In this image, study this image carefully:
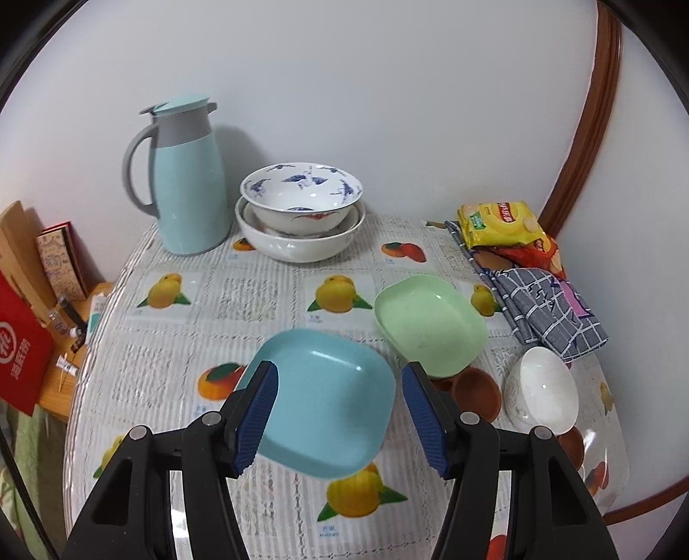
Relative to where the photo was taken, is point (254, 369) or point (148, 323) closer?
point (254, 369)

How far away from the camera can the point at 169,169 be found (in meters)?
0.266

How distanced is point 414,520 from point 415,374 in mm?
203

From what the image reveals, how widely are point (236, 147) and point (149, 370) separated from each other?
38.2 centimetres

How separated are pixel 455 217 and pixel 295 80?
1.483 feet

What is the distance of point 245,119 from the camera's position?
1.156 feet

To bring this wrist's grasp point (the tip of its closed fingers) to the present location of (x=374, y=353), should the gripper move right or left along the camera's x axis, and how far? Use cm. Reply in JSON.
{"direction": "right", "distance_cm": 3.6}

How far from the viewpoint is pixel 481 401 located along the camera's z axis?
0.854ft

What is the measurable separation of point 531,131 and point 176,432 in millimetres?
732

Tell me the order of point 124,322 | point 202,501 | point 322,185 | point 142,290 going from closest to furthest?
point 202,501
point 124,322
point 142,290
point 322,185

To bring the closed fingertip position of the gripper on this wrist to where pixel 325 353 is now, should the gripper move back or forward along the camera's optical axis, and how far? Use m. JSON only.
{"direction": "forward", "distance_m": 0.147}

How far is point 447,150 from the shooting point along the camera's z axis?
442 millimetres

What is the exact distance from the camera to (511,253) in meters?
0.465

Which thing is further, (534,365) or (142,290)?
(142,290)

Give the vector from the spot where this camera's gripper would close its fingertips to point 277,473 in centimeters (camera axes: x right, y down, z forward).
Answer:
(-5.8, 12.6, 7.3)

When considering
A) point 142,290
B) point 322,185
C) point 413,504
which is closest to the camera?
point 413,504

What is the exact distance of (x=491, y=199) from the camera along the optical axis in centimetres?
53.3

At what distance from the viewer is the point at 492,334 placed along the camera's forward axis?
35.5 cm

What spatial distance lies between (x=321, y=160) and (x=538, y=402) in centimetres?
53.2

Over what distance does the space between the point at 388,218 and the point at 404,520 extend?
20.05 inches

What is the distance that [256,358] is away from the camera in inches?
9.84

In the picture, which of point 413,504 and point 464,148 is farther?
point 464,148

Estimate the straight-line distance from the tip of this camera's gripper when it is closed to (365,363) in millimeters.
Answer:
142

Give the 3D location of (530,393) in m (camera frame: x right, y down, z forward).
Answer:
(0.269, 0.132, 0.285)

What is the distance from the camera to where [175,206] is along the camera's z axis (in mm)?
308

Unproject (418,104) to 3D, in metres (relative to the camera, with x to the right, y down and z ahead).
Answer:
(0.143, -0.353, 0.368)

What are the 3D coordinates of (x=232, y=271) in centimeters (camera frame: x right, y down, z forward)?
(-15.4, -4.1, 35.9)
